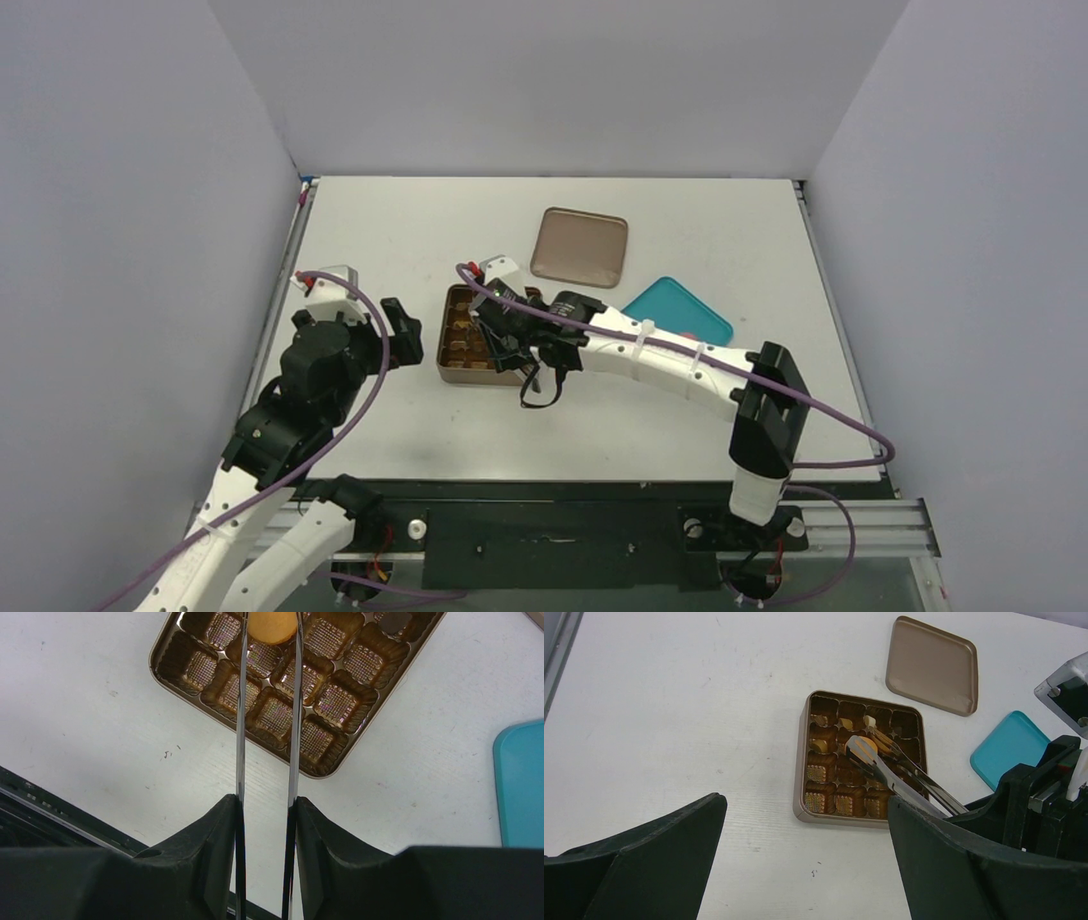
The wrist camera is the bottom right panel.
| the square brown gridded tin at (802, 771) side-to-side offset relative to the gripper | 13 mm left |
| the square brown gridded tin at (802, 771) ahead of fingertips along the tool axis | 150 mm |
